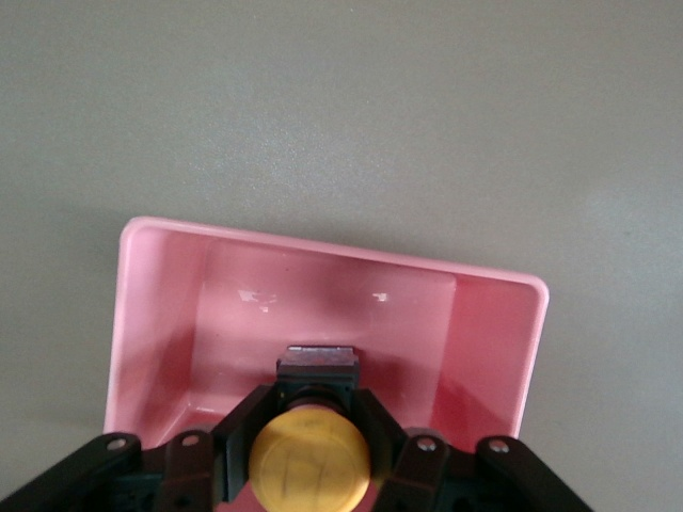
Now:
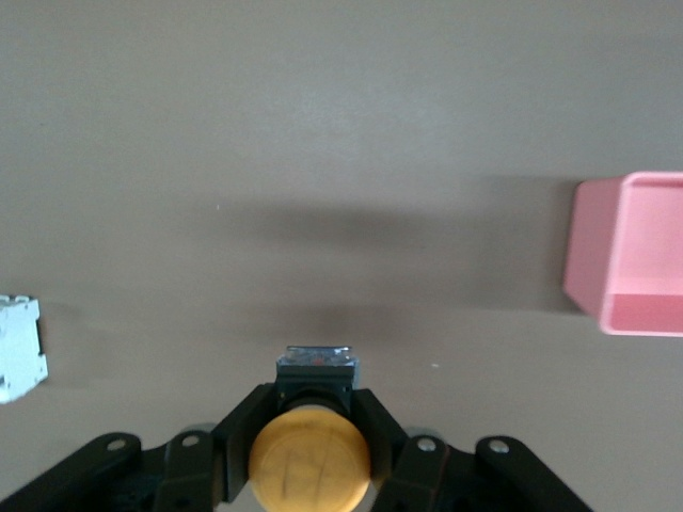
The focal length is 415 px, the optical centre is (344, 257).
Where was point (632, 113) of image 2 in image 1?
[294, 137]
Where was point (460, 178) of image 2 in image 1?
[9, 203]
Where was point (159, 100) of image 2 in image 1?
out of view
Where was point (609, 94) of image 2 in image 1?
[258, 102]
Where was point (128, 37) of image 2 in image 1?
out of view
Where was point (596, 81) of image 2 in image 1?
[236, 78]
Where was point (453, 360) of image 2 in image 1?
out of view
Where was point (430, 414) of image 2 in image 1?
out of view
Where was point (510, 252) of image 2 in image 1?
[96, 335]
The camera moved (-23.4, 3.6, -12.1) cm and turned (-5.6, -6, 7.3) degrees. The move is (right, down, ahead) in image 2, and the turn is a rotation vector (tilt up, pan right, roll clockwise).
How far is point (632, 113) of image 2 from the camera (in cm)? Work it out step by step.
Match in image 1: (294, 137)
Lens distortion: small
Corrected for the turn = (294, 137) rotated by (5.6, 6, -7.3) degrees = (319, 98)
Shift in x = 319 − 632 = -313 px
Pixels from centre = 319 − 344 = -25 px
Depth = (focal length × move right − pixels from centre × move ahead) ÷ shift = (415 × (-23.4) − (-25) × (-12.1)) ÷ (-313) = (-9711 − 302.5) ÷ (-313) = -10013.5 ÷ (-313) = 32.0 cm
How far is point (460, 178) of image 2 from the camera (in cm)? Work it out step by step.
Match in image 1: (9, 203)
Lens distortion: small
Corrected for the turn = (9, 203) rotated by (5.6, 6, -7.3) degrees = (66, 205)
Shift in x = 66 − 460 = -394 px
Pixels from centre = 66 − 344 = -278 px
Depth = (focal length × move right − pixels from centre × move ahead) ÷ shift = (415 × (-23.4) − (-278) × (-12.1)) ÷ (-394) = (-9711 − 3363.8) ÷ (-394) = -13074.8 ÷ (-394) = 33.2 cm
